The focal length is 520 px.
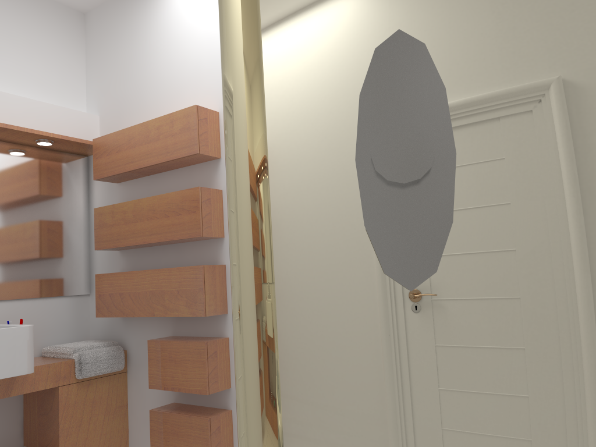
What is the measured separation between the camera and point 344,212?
0.73ft

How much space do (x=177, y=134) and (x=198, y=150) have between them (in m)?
0.18

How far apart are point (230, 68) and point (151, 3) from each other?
3192mm

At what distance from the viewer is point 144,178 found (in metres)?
3.00

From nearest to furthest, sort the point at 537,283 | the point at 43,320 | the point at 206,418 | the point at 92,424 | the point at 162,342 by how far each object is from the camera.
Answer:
the point at 537,283, the point at 206,418, the point at 162,342, the point at 92,424, the point at 43,320

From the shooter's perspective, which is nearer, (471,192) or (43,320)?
(471,192)

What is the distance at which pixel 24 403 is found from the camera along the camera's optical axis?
284 cm

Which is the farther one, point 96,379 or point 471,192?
point 96,379

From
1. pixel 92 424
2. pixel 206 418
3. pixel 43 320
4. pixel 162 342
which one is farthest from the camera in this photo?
pixel 43 320

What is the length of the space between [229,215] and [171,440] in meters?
2.61

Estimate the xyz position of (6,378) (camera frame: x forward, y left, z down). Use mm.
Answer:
(2273, 1286, 681)

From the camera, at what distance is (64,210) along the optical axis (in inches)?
125

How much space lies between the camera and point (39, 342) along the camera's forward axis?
2959 mm

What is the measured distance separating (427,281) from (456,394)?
46 millimetres

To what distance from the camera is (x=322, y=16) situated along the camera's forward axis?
0.23 m

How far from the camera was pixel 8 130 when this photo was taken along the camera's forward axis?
8.89 feet

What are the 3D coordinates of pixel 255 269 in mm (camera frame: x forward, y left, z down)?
(212, 17, 19)

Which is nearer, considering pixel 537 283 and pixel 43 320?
pixel 537 283

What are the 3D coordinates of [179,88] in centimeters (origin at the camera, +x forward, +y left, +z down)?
(286, 66, -75)

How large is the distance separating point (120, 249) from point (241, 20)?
296 centimetres

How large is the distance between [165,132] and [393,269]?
8.56ft

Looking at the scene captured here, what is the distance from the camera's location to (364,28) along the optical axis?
227 millimetres

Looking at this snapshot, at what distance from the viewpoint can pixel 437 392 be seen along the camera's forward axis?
0.21m
